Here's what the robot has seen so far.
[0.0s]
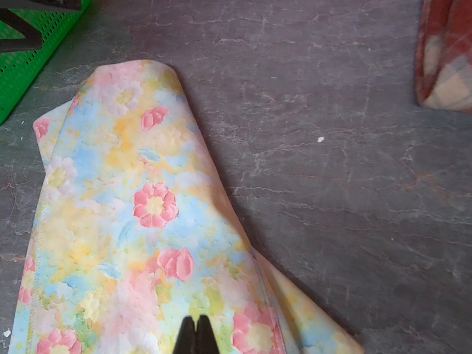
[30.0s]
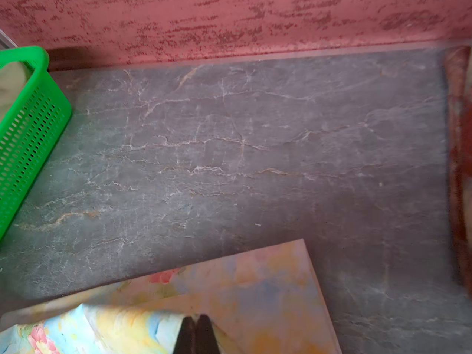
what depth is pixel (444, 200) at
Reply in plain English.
Close to 23.6 cm.
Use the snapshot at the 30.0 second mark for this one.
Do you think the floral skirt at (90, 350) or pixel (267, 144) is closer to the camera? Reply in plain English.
The closer one is the floral skirt at (90, 350).
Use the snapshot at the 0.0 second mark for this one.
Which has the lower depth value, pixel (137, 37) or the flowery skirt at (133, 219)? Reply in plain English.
That's the flowery skirt at (133, 219).
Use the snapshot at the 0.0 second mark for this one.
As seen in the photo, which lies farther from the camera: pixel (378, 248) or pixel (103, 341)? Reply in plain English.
The farther one is pixel (378, 248).
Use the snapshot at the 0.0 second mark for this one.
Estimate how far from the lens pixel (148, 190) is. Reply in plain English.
24.9 cm.
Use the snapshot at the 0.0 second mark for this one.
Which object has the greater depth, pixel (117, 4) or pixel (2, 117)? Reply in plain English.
The more distant is pixel (117, 4).
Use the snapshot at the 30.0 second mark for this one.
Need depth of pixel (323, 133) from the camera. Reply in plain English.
Roughly 28.8 cm from the viewpoint.
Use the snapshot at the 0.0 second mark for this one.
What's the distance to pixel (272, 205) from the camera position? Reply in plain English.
It's 27.1 cm away.
